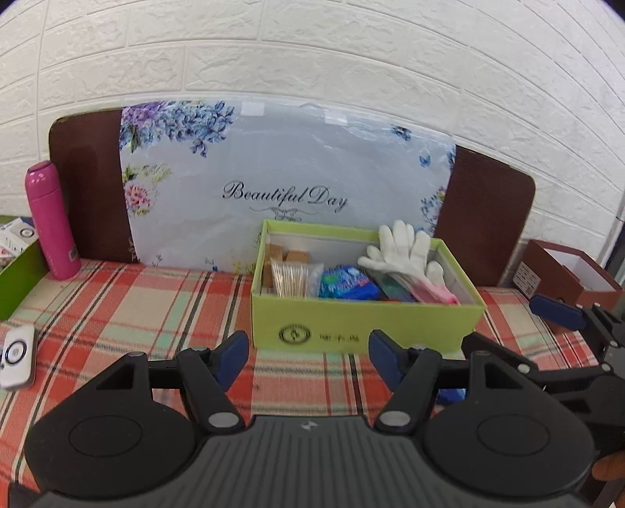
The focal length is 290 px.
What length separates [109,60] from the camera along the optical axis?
0.267 m

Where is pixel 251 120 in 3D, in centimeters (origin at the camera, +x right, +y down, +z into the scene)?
(-7.2, -18.3, 33.2)

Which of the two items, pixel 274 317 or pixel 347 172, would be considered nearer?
pixel 274 317

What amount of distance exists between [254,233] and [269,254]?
45 mm

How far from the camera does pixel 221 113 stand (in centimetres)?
32.3

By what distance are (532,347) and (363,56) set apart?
521 millimetres

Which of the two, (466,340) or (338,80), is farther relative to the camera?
(338,80)

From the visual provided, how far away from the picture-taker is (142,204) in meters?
0.374

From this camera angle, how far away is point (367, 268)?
42.1cm

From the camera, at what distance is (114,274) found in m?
0.393

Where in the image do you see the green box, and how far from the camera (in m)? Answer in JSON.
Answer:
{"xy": [363, 320], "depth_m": 0.301}

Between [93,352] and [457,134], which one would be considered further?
[457,134]

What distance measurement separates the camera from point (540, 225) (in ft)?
1.566

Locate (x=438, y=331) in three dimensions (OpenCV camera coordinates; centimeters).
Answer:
(15.6, 8.0, 32.0)

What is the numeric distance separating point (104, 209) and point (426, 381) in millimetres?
481

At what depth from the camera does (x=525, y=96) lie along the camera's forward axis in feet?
1.085

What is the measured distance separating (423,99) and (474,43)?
14.4 cm

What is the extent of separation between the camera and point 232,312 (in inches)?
14.56
